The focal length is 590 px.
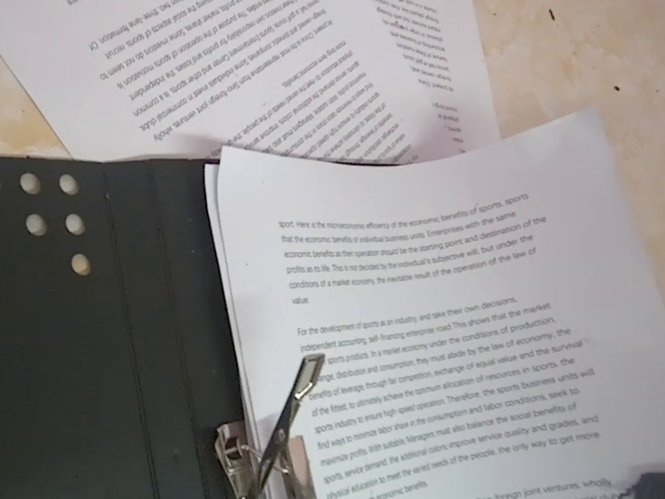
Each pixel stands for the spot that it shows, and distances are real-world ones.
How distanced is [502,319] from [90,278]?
0.683 feet

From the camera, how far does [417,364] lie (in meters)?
0.296

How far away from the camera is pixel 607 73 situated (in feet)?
1.791

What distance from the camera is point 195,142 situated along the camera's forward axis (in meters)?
0.260

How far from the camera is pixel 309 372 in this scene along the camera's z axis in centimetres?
20.3

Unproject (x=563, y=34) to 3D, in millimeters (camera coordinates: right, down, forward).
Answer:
(161, -146, 518)

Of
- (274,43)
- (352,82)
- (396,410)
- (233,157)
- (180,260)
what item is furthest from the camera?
(352,82)

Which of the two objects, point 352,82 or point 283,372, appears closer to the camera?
point 283,372

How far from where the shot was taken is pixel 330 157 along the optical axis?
31.1 cm

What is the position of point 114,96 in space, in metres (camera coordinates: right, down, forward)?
(-0.091, -0.059, 0.239)

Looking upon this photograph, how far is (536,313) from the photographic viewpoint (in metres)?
0.330

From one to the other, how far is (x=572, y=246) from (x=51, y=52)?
270mm

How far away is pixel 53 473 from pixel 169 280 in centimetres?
8.2

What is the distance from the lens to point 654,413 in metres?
0.326

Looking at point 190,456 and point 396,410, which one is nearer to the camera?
point 190,456

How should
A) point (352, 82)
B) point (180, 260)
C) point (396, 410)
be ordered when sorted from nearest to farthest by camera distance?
point (180, 260) → point (396, 410) → point (352, 82)

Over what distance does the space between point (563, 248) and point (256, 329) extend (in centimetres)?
18.2

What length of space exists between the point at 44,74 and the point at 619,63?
48.1 cm

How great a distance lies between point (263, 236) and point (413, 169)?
110 millimetres

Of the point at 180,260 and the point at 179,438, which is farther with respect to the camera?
the point at 180,260

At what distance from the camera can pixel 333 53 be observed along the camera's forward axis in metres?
0.337

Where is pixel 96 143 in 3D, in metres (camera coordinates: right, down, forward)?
(-0.094, -0.040, 0.227)

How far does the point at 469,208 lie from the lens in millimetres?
341
